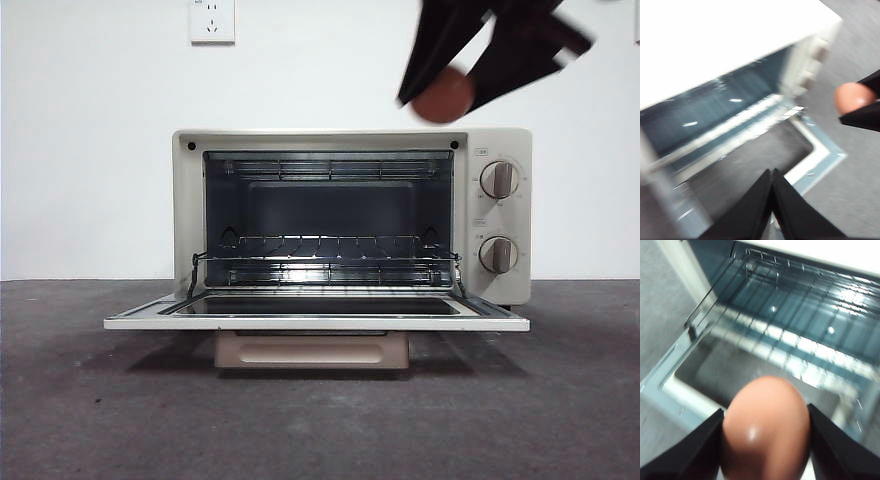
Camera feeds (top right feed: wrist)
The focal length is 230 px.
Query: Find the gripper displacement, left-right and up-down in the camera view, that aligns it with the egg located at 855,97. Use cm. Answer in a sentence.
Result: Move 8.1 cm to the right and 1.3 cm up to align with the egg located at 855,97.
Query: How far must the jaws travel forward to reach the level of the egg located at 855,97? Use cm. Tell me briefly.
Result: About 11.5 cm, forward only.
